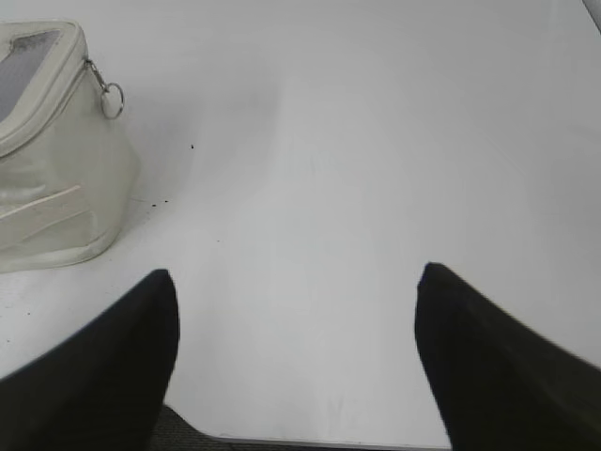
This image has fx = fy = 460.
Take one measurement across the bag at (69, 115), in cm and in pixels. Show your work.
Real span ≈ 19.2 cm
Edge pixels: (69, 21), (69, 265)
Span in pixels = 265 − 21 = 244 px
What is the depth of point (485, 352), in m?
0.082
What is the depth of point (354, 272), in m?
0.363
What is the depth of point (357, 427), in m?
0.297
